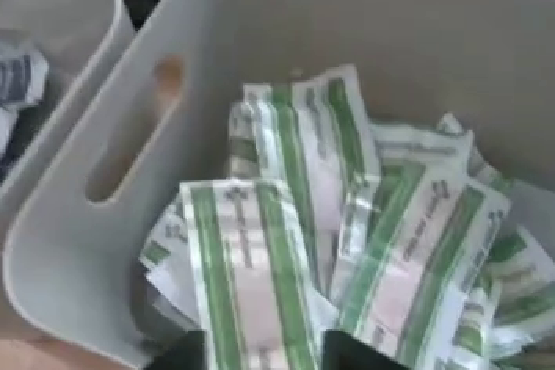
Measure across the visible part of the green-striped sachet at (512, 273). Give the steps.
Physical size ~ 3.3 cm
Edges: (497, 238), (542, 338)
Size in the image = sqrt((542 - 497)**2 + (338 - 238)**2) = 110 px
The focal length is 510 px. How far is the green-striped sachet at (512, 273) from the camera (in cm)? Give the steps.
Distance = focal length * physical size / size in the image = 510 * 3.3 / 110 = 15.3 cm
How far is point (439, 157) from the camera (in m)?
0.160
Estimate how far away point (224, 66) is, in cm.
18.9
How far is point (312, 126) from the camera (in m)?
0.166
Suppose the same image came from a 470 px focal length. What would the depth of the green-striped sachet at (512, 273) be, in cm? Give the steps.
Distance = focal length * physical size / size in the image = 470 * 3.3 / 110 = 14.1 cm
